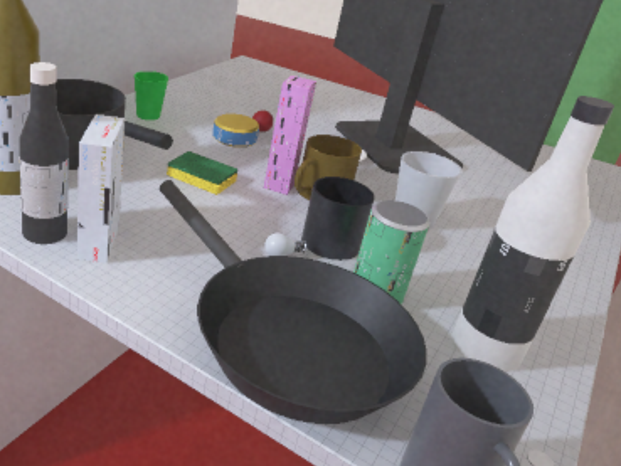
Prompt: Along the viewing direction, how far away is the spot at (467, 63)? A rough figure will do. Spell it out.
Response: One hundred seven centimetres.

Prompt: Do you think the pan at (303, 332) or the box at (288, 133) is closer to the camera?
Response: The pan.

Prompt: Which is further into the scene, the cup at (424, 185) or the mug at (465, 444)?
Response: The cup.

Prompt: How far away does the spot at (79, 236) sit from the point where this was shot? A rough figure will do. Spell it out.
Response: Seventy-three centimetres.

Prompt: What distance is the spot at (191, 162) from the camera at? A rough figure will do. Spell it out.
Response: Ninety-nine centimetres.

